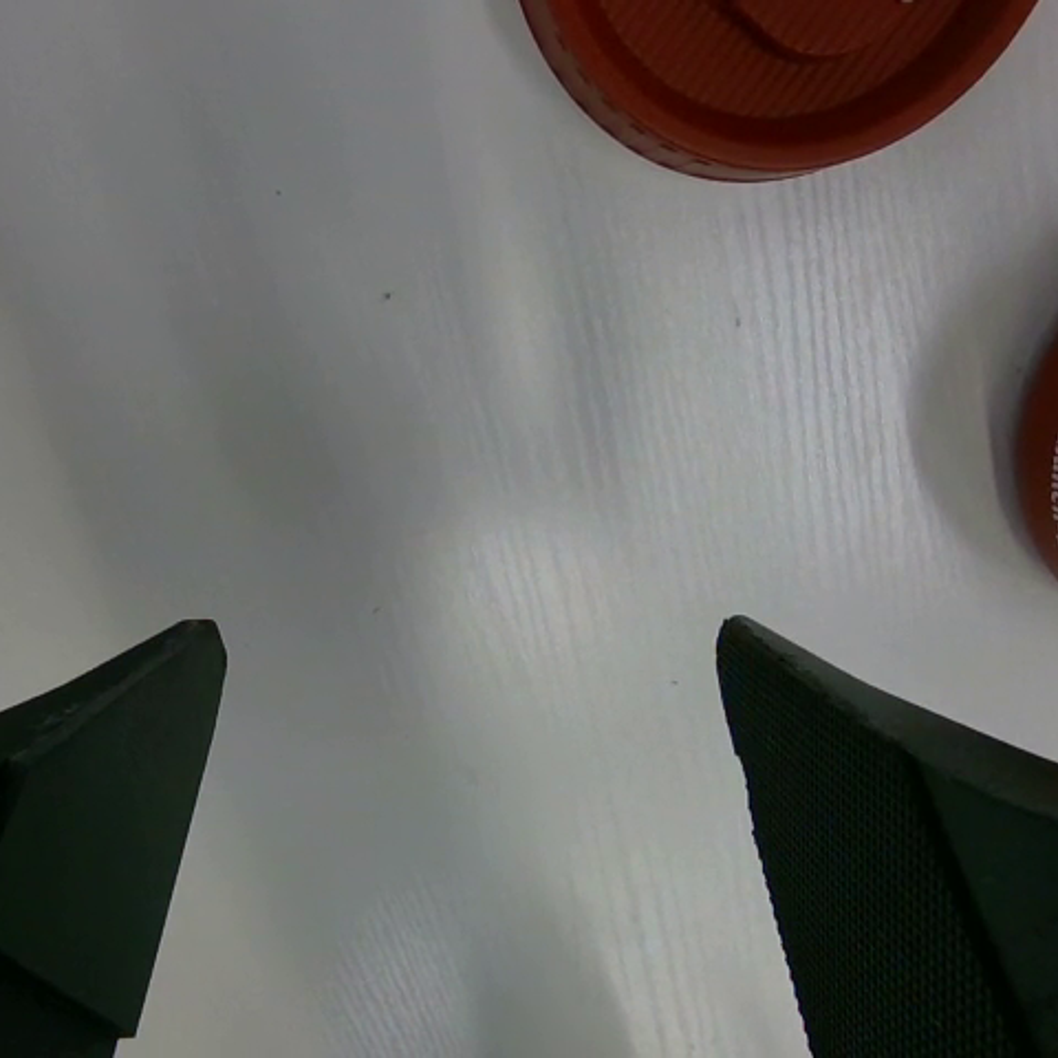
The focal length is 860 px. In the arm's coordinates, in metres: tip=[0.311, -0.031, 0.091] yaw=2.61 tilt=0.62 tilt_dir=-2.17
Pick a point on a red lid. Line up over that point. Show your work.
Red lid: pixel (726, 89)
Where the gripper would land: (450, 530)
Error right in the picture ≈ 0.060 m
Error up in the picture ≈ 0.101 m
Picture right, in the arm's axes = (cos(yaw), sin(yaw)) = (cos(2.61), sin(2.61)) = (-0.862, 0.507)
Picture up, in the arm's axes = (-sin(yaw), cos(yaw)) = (-0.507, -0.862)
Move = error right * picture right + error up * picture up = 0.060 * (-0.862, 0.507) + 0.101 * (-0.507, -0.862) = (-0.103, -0.057) m
New position = tip + move = (0.311, -0.031) + (-0.103, -0.057) = (0.208, -0.088) m
Distance to move = sqrt((-0.103)^2 + (-0.057)^2) = 0.118 m
Lined up before moving (within 0.02 m)? 0.118 >= 0.02, so no
